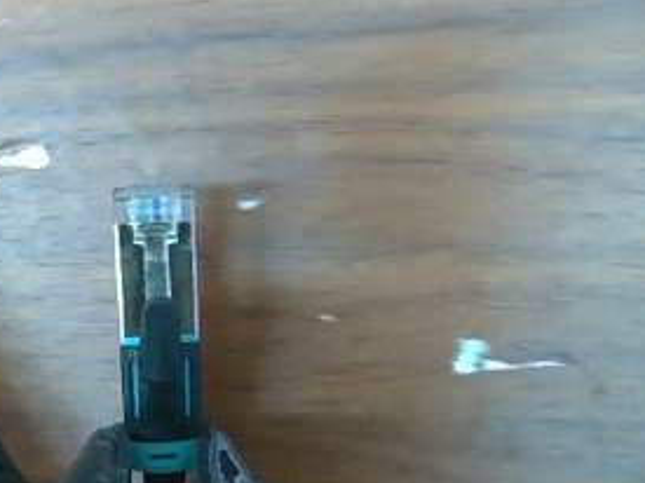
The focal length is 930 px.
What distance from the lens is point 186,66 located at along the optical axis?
0.150 m

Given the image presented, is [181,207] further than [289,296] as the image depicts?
No

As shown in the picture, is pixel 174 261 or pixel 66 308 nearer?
pixel 174 261

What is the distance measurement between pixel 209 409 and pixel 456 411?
0.040m

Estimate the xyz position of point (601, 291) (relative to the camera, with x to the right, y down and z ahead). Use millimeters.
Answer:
(42, 8, 147)

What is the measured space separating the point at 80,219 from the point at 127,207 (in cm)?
2.7

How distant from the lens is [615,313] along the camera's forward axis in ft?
0.484

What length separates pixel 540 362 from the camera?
0.488ft

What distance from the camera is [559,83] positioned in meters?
0.146

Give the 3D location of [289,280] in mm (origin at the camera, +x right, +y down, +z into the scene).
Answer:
(-6, 6, 151)

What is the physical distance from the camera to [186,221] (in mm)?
131

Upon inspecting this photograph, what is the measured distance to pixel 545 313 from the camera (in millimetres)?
148

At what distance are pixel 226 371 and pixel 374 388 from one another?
0.080 feet

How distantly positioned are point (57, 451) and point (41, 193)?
1.78 inches

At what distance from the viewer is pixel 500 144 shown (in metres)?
0.147

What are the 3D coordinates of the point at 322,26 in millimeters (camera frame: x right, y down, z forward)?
(0, -33, 148)

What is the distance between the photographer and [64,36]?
0.151 m

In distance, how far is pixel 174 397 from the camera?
0.427ft
